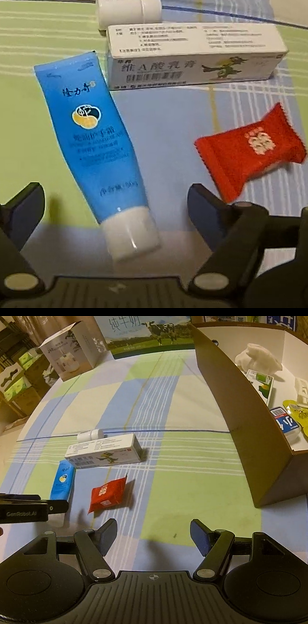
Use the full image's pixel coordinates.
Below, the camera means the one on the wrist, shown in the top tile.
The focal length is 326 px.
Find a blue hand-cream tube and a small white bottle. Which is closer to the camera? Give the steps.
Blue hand-cream tube: pixel (91, 139), depth ≈ 19.0 cm
Small white bottle: pixel (129, 8), depth ≈ 22.2 cm
Depths: 19.0 < 22.2
Answer: blue hand-cream tube
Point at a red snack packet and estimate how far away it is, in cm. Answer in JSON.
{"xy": [251, 149], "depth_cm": 18.4}
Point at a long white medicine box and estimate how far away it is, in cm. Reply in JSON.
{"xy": [194, 56], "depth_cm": 19.5}
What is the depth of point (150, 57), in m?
0.190
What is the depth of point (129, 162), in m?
0.182
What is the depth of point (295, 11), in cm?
27.0
